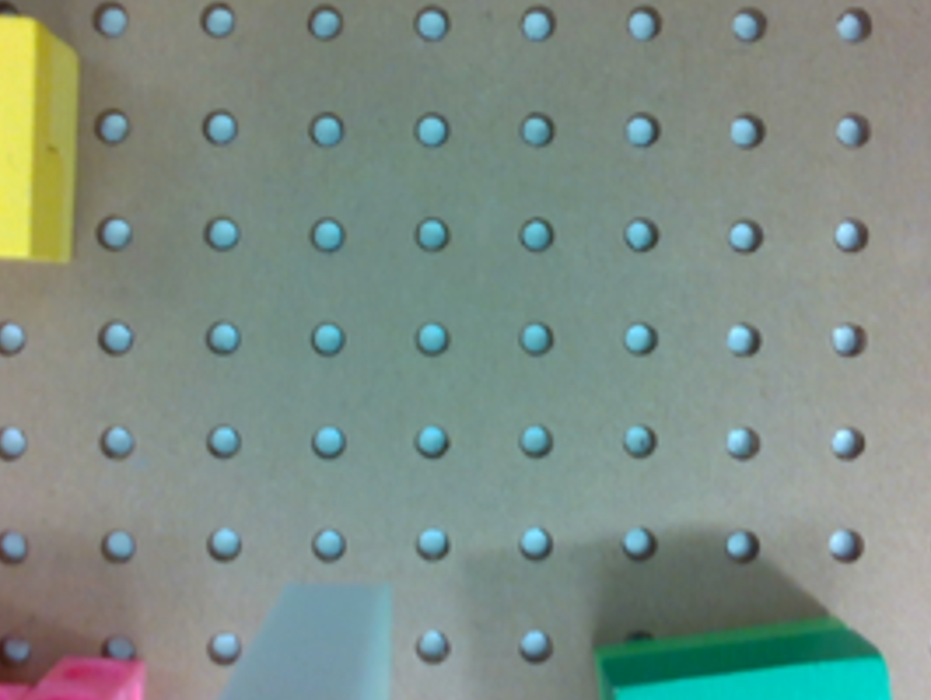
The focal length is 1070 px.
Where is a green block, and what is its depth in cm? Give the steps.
Position in the image: (750, 698)
Endpoints: (603, 689), (890, 689)
Size in the image = 890 - 603 = 287 px
Actual size ≈ 6.2 cm
Depth = focal length * actual size / size in the image = 1070 * 6.2 / 287 = 23.1 cm
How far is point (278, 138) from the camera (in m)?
0.258
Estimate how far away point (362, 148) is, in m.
0.259
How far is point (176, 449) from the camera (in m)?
0.260
